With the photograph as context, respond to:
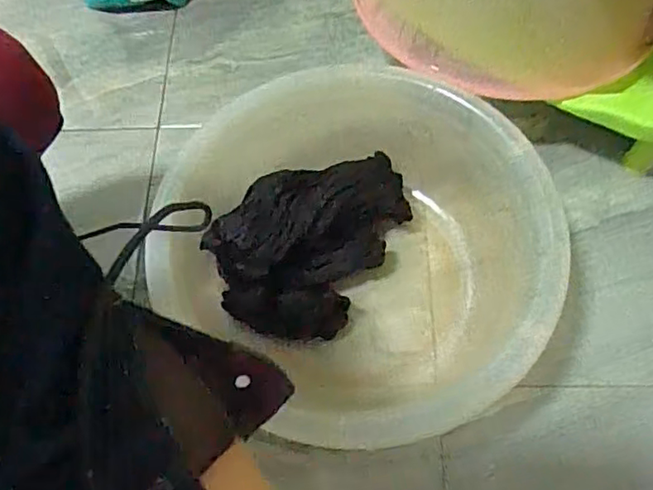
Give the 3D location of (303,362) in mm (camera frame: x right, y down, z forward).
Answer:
(-22, 110, 569)

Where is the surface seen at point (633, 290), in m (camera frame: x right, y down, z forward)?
(0.295, 0.044, 0.590)

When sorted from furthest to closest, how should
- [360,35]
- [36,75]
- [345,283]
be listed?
[360,35], [345,283], [36,75]

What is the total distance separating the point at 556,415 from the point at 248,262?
1.007ft

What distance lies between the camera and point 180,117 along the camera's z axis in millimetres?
701

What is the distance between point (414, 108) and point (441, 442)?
0.318 metres

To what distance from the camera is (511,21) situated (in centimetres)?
54.8

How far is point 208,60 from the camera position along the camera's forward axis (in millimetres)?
746

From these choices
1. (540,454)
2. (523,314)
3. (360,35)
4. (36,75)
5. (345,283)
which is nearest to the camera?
(36,75)

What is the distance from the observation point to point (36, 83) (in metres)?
0.416

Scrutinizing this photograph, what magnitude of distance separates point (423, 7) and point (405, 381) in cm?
34.4

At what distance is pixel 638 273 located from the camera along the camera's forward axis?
59.5cm

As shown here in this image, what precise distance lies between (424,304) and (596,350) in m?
0.161

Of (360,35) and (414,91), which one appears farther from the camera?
(360,35)

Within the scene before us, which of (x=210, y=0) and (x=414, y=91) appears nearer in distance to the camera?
(x=414, y=91)

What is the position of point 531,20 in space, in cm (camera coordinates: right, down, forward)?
(18.2, -20.0, 54.2)

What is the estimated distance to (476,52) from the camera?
577 mm

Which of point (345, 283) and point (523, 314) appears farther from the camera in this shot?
point (345, 283)

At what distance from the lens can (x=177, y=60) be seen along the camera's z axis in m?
0.749

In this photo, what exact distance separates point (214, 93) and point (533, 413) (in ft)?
1.610

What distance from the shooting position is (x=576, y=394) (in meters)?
0.550

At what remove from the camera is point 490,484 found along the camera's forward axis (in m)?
0.531

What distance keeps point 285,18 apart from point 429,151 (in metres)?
0.270
